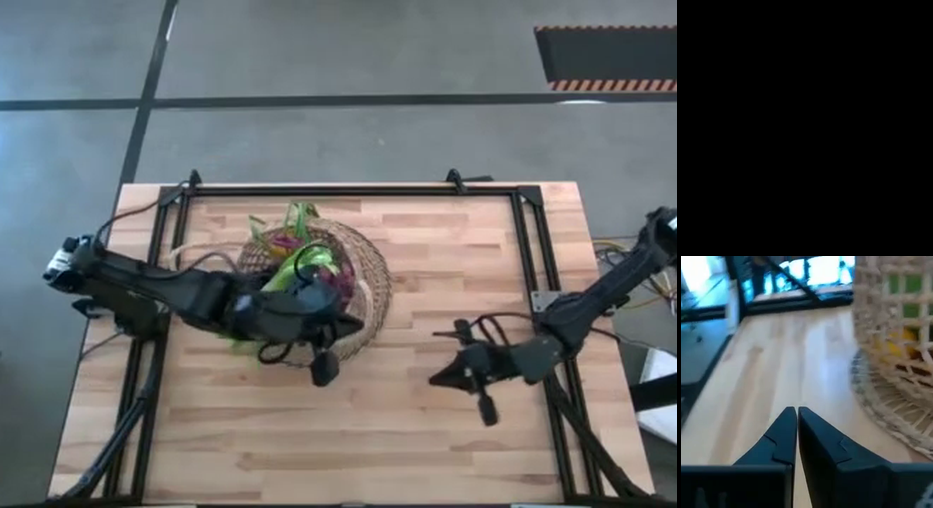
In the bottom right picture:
the basket at (927,361) depth value	9.1 inches
the spot at (810,350) depth value	19.3 inches
the spot at (768,453) depth value	2.5 inches
the spot at (771,383) depth value	16.2 inches
the spot at (768,387) depth value	15.8 inches
